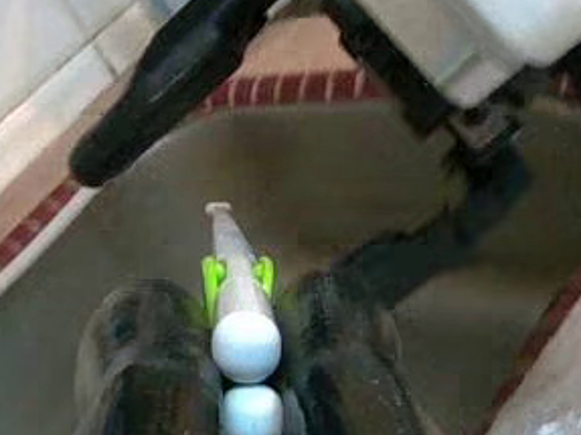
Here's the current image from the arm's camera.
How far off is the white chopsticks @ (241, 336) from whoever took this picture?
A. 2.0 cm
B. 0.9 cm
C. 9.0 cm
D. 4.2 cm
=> C.
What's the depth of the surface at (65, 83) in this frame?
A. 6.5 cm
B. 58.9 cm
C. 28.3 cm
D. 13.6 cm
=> B.
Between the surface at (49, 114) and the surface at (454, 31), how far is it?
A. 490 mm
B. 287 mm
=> A.
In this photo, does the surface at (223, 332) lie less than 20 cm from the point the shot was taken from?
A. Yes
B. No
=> A.
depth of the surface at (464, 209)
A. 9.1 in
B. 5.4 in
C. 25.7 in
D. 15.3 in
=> A.
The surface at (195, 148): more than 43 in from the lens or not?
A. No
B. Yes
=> A.
